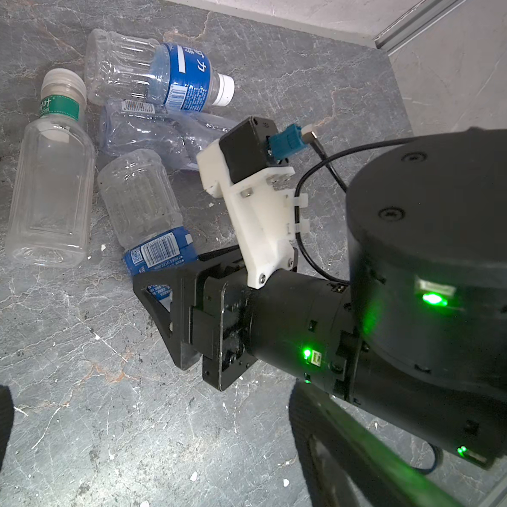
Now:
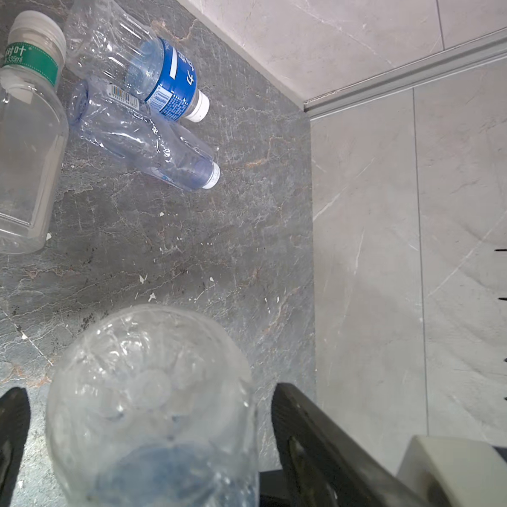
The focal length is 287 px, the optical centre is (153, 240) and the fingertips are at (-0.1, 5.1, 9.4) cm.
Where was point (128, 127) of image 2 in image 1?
[148, 131]
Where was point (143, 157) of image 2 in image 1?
[173, 154]
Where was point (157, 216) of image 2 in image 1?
[206, 208]
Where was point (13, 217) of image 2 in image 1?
[59, 232]
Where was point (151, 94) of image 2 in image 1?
[167, 94]
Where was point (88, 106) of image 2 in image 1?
[111, 126]
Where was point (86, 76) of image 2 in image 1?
[105, 102]
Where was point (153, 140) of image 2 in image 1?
[176, 135]
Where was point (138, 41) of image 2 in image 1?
[142, 54]
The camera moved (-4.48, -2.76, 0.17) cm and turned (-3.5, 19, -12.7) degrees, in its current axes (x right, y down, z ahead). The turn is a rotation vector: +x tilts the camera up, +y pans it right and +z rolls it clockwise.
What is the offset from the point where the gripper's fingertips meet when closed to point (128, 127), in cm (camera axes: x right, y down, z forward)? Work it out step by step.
Same point in image 1: (148, 131)
Lens distortion: small
Without the rotation = (148, 131) rotated by (3.5, -19, 12.7) degrees = (77, 95)
Disparity in x = 77 - 128 = -51 px
Pixels from centre = 77 - 153 = -76 px
Depth = (focal length * move right - pixels from centre * move ahead) / disparity = (287 * (-4.48) - (-76) * 0.17) / (-51) = (-1285.76 - (-12.92)) / (-51) = -1272.84 / (-51) = 25.0 cm
Right of the camera ≈ -2.2 cm
Down from the camera ≈ -9.3 cm
Offset = (right, down, depth) - fingertips = (-2.2, -9.3, 25.0) - (-0.1, 5.1, 9.4) = (-2.1, -14.4, 15.6) cm
Between the fingers? no
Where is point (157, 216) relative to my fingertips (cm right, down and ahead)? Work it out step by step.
Same point in image 1: (206, 208)
Lens distortion: small
Without the rotation = (206, 208) rotated by (3.5, -19, 12.7) degrees = (118, 192)
Disparity in x = 118 - 157 = -39 px
Pixels from centre = 118 - 153 = -35 px
Depth = (focal length * move right - pixels from centre * move ahead) / disparity = (287 * (-4.48) - (-35) * 0.17) / (-39) = (-1285.76 - (-5.95)) / (-39) = -1279.81 / (-39) = 32.8 cm
Right of the camera = (x - centre x) * depth / focal length = (157 - 153) * 32.8 / 287 = 0.5 cm
Down from the camera = (y - centre y) * depth / focal length = (216 - 240) * 32.8 / 287 = -2.7 cm
Offset = (right, down, depth) - fingertips = (0.5, -2.7, 32.8) - (-0.1, 5.1, 9.4) = (0.6, -7.8, 23.4) cm
Between the fingers? no
